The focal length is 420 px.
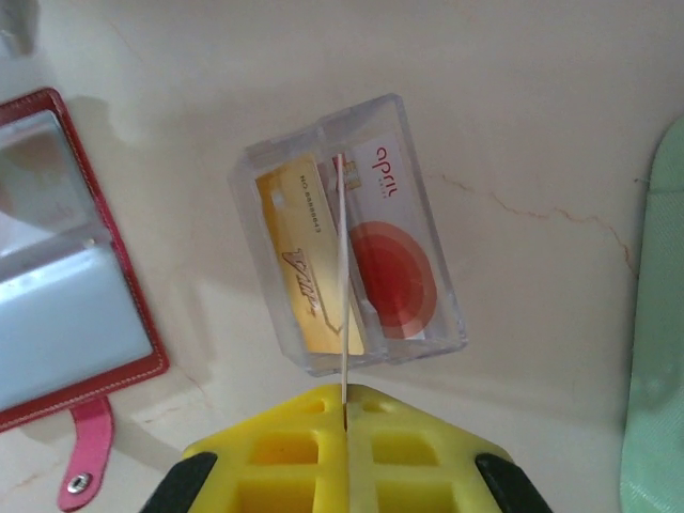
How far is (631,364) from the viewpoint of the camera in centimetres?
22.7

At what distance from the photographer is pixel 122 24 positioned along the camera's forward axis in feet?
0.686

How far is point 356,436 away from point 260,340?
0.537ft

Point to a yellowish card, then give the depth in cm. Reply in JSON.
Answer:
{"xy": [305, 273], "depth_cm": 19.3}

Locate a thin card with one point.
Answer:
(341, 267)

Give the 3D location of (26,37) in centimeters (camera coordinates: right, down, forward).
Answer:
(-15.7, -11.0, 20.9)

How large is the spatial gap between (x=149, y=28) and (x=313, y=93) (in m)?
0.089

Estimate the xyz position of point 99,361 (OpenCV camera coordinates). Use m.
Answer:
(-0.124, 0.054, 0.216)

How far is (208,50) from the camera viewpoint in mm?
211

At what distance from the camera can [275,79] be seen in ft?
0.699

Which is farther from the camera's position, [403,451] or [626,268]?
[626,268]

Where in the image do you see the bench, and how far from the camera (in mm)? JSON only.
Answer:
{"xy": [534, 96], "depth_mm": 216}

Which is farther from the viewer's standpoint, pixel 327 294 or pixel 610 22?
pixel 610 22

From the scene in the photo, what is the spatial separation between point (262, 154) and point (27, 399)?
0.177m

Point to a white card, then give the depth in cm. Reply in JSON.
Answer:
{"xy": [390, 267], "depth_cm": 17.4}

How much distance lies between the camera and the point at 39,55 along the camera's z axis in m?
0.210

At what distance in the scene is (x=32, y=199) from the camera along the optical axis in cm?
20.8

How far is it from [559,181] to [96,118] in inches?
9.54

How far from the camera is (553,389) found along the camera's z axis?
0.230 metres

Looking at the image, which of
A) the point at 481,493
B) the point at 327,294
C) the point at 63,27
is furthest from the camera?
the point at 63,27

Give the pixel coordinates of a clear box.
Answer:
(248,176)

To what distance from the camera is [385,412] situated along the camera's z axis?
7.8 centimetres
